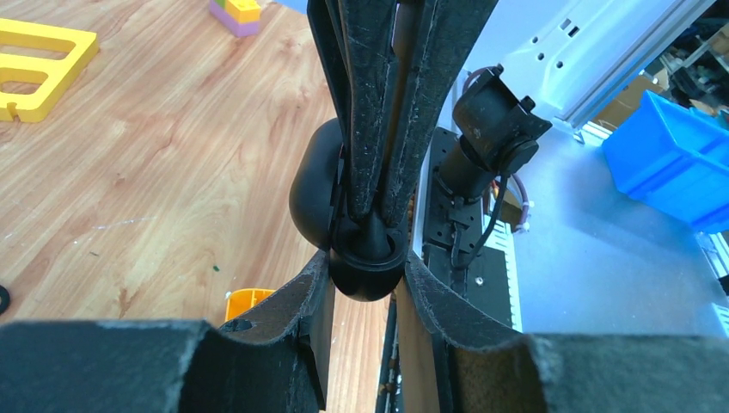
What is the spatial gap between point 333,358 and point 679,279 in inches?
20.99

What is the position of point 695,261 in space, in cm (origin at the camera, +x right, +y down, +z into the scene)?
(51.0, 8.1, 57.6)

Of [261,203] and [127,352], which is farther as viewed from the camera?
[261,203]

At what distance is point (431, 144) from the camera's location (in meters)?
0.503

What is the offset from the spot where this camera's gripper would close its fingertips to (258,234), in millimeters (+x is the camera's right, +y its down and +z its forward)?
(-102, 5, 189)

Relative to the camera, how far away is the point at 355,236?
10.9cm

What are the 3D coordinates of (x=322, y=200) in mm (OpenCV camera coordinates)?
(-14, -3, 105)

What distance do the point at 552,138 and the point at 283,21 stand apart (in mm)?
484

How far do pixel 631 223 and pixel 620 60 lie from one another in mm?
270

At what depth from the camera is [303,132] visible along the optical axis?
43.5 centimetres

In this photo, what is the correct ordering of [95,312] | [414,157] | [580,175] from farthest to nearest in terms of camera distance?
[580,175], [95,312], [414,157]

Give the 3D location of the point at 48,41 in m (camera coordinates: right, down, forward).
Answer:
(-0.322, -0.168, 0.367)

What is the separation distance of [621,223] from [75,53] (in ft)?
2.393

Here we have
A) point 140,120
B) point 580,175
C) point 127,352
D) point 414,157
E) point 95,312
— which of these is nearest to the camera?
point 127,352

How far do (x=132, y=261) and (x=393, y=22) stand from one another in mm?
293

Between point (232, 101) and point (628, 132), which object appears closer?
point (232, 101)

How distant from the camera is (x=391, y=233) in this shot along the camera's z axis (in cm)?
11.4

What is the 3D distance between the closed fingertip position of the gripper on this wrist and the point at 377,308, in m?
0.202

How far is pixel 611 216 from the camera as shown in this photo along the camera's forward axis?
1.857 feet

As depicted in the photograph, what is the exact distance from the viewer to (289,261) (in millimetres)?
334

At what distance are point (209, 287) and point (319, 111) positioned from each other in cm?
26.1

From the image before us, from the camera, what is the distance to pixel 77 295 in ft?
0.854

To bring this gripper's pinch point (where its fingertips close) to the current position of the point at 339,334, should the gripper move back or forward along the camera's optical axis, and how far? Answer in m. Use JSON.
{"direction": "forward", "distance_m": 0.163}

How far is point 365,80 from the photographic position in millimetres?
84

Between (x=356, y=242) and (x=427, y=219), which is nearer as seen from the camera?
(x=356, y=242)

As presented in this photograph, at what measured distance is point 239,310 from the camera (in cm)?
26.2

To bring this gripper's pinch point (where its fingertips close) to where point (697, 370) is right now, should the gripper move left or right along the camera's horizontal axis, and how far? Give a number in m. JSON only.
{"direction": "right", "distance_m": 0.031}
